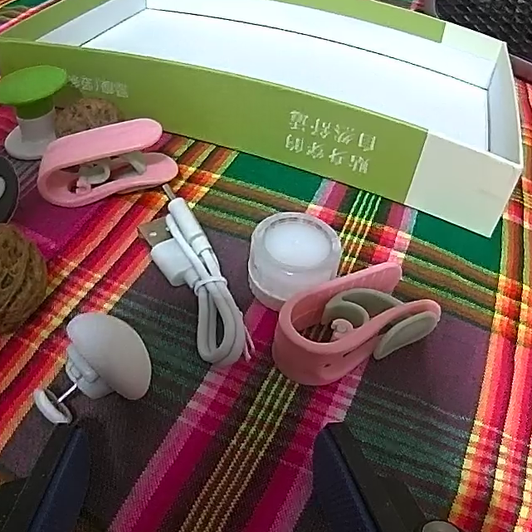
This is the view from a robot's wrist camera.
What would you say the width of the small white jar is? Reply in plain English.
=> The real-world width of the small white jar is close to 30 millimeters.
What's the z-distance of the pink clip from the camera? Reply in plain English.
=> The depth of the pink clip is 129 millimeters.
